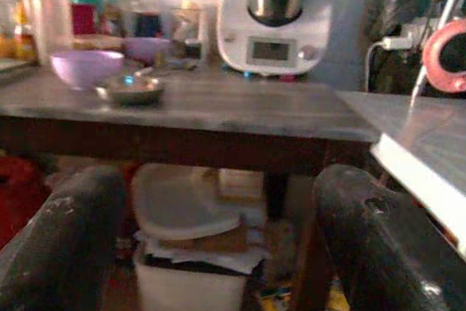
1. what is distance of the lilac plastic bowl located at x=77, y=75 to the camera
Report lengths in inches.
About 26.5in.
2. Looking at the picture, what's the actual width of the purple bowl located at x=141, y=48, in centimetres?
Roughly 6.8cm.
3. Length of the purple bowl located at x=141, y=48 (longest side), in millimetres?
Roughly 116mm.
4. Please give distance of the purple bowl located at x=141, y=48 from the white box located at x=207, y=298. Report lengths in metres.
Just about 0.704m.
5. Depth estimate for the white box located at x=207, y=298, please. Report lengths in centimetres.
99.3cm or so.
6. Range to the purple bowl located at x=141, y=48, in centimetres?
It's about 99.2cm away.
